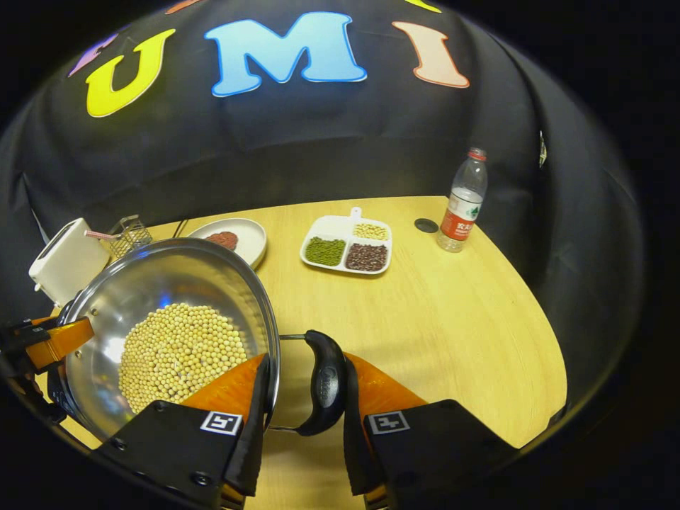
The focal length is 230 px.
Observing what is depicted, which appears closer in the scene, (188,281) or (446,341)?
(188,281)

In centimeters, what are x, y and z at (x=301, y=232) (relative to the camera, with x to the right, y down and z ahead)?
(-8.2, -5.5, 48.0)

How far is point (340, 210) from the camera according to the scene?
55.6cm

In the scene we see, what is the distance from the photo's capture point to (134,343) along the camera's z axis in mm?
155

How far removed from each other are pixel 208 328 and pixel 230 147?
19.06 inches

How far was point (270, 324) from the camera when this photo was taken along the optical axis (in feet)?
0.421

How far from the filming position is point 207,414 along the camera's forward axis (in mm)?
53

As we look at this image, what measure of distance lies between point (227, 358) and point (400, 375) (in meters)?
0.204

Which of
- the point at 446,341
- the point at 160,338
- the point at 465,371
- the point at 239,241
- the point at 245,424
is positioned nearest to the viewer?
the point at 245,424

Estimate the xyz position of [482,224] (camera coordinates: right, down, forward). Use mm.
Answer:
(507, -120, 689)

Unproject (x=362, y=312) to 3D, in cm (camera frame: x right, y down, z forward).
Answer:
(3.4, 9.4, 32.3)

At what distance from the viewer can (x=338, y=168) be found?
543 millimetres

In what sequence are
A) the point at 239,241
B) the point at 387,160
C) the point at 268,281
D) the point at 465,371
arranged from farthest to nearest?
the point at 387,160
the point at 239,241
the point at 268,281
the point at 465,371

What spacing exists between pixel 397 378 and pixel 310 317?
156mm

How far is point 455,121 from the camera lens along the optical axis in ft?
1.519

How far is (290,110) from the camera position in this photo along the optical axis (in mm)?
415

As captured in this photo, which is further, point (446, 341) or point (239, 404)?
point (446, 341)

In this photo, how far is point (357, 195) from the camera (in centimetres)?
60.4

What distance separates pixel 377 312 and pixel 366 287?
0.172ft

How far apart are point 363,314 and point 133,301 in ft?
1.016

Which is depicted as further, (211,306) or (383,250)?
(383,250)

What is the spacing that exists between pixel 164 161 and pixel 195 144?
0.110 metres

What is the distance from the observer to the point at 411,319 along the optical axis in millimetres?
310
